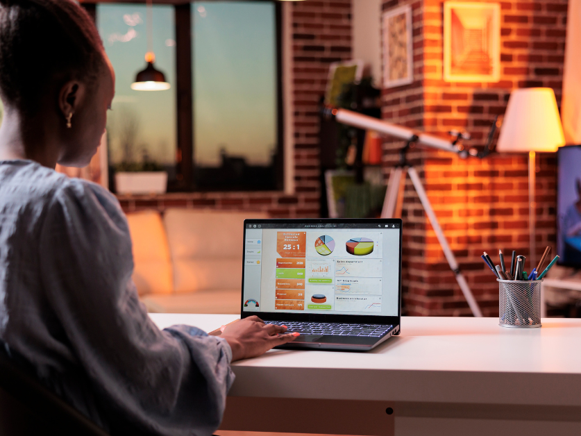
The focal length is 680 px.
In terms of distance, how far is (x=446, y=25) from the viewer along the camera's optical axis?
12.8ft

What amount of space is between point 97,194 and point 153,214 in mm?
3527

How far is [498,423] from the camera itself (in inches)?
46.2

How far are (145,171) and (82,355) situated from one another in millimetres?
4509

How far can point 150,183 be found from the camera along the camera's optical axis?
524 centimetres

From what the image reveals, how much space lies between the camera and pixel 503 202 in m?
4.05

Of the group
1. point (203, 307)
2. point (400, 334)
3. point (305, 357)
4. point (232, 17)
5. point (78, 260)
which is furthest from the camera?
point (232, 17)

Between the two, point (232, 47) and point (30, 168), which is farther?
point (232, 47)

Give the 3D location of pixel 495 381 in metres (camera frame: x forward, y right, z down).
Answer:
(1.13, 0.33, 0.27)

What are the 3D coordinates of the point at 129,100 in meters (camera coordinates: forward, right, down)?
(5.37, -1.29, -0.94)

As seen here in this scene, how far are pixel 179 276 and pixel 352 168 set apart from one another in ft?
5.58

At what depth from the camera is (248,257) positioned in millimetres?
1526

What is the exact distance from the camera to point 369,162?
4.72 m

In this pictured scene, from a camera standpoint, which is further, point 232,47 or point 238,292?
point 232,47

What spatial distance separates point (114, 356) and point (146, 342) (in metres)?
0.05

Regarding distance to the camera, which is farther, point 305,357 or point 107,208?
point 305,357

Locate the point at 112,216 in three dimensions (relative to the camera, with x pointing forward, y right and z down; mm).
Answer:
(883, -235, -1)

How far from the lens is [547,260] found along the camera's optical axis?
125 inches

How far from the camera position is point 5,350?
858 mm

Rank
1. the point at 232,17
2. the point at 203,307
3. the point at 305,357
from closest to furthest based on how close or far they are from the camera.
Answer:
1. the point at 305,357
2. the point at 203,307
3. the point at 232,17

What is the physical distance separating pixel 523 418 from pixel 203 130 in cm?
462

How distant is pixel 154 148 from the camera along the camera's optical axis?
5.46 metres

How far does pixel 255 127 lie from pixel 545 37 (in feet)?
7.83
